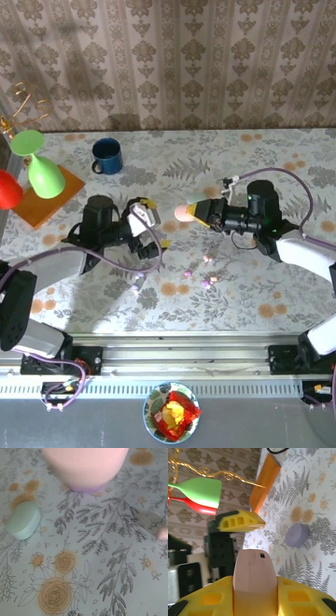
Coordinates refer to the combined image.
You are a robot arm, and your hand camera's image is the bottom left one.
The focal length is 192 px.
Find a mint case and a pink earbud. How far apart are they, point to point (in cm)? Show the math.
Mint case: at (24, 519), depth ≈ 27.1 cm
Pink earbud: at (166, 533), depth ≈ 22.0 cm
Gap in the image plane ≈ 17.8 cm
Depth gap = 27.1 - 22.0 = 5.1 cm
Total distance = √(gap in the image plane² + depth gap²) = √(17.8² + 5.1²) = 18.5 cm
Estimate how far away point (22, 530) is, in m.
0.263
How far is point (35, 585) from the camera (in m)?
0.232
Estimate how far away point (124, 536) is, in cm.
24.5
